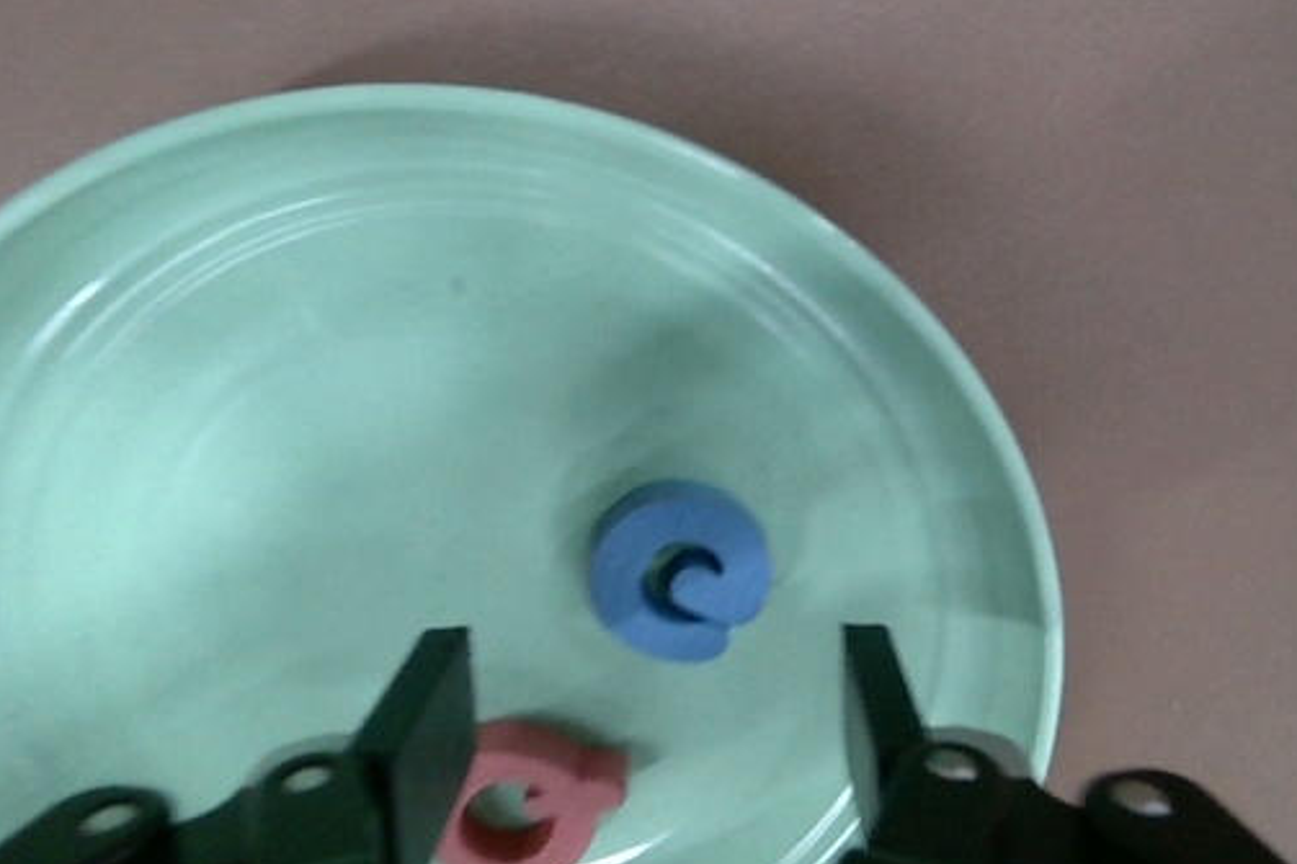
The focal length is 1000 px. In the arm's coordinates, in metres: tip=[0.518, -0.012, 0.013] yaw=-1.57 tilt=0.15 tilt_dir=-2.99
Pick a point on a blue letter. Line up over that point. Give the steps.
Blue letter: pixel (684, 573)
Spot straight below the gripper: (656, 630)
Error right in the image ≈ 0.005 m
Error up in the image ≈ 0.011 m
Image right, in the arm's axes = (cos(yaw), sin(yaw)) = (cos(-1.57), sin(-1.57)) = (0.001, -1.000)
Image up, in the arm's axes = (-sin(yaw), cos(yaw)) = (1.000, 0.001)
Move = error right × image right + error up × image up = 0.005 × (0.001, -1.000) + 0.011 × (1.000, 0.001) = (0.011, -0.005) m
Target = tip + move = (0.518, -0.012) + (0.011, -0.005) = (0.529, -0.017) m
Length of the move = √(0.011² + (-0.005)²) = 0.012 m
Lined up before the move (within 0.02 m)? 0.012 < 0.02, so yes
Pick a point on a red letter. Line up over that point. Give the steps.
Red letter: pixel (529, 811)
Spot straight below the gripper: (656, 630)
Error right in the image ≈ -0.025 m
Error up in the image ≈ -0.038 m
Image right, in the arm's axes = (cos(yaw), sin(yaw)) = (cos(-1.57), sin(-1.57)) = (0.001, -1.000)
Image up, in the arm's axes = (-sin(yaw), cos(yaw)) = (1.000, 0.001)
Move = error right × image right + error up × image up = -0.025 × (0.001, -1.000) + (-0.038) × (1.000, 0.001) = (-0.038, 0.025) m
Target = tip + move = (0.518, -0.012) + (-0.038, 0.025) = (0.480, 0.013) m
Length of the move = √((-0.038)² + 0.025²) = 0.045 m
Lined up before the move (within 0.02 m)? 0.045 ≥ 0.02, so no
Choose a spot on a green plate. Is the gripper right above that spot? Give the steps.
Green plate: pixel (199, 457)
Spot straight below the gripper: (656, 630)
Error right in the image ≈ -0.077 m
Error up in the image ≈ 0.032 m
Image right, in the arm's axes = (cos(yaw), sin(yaw)) = (cos(-1.57), sin(-1.57)) = (0.001, -1.000)
Image up, in the arm's axes = (-sin(yaw), cos(yaw)) = (1.000, 0.001)
Move = error right × image right + error up × image up = -0.077 × (0.001, -1.000) + 0.032 × (1.000, 0.001) = (0.032, 0.077) m
Target = tip + move = (0.518, -0.012) + (0.032, 0.077) = (0.550, 0.065) m
Length of the move = √(0.032² + 0.077²) = 0.083 m
Lined up (within 0.02 m)? 0.083 ≥ 0.02, so no
